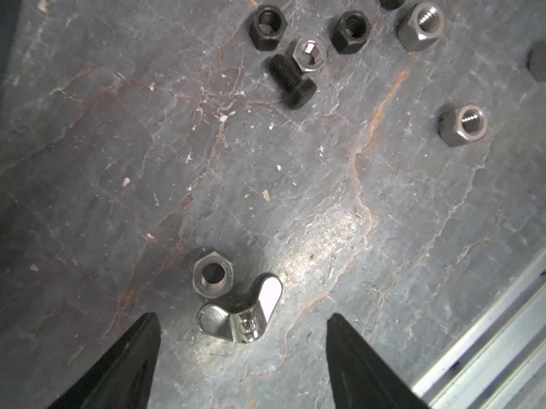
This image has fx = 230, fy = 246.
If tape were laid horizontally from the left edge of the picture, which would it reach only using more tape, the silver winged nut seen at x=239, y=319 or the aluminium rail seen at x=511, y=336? The aluminium rail.
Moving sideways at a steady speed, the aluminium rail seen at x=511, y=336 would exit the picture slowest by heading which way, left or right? Left.
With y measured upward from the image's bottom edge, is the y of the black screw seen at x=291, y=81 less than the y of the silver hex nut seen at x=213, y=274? No.
